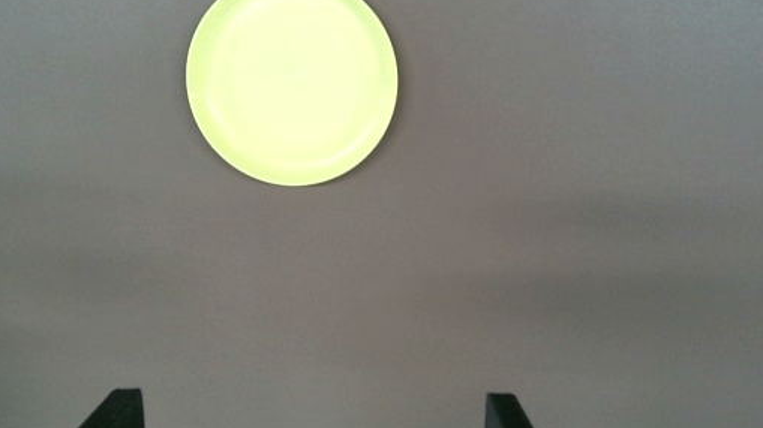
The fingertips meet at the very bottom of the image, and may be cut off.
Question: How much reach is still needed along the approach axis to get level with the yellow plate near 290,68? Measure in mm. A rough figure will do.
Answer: 363

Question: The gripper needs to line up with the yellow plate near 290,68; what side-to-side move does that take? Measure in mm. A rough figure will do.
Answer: 46 to the left

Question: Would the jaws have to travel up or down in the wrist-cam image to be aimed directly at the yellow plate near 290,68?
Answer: up

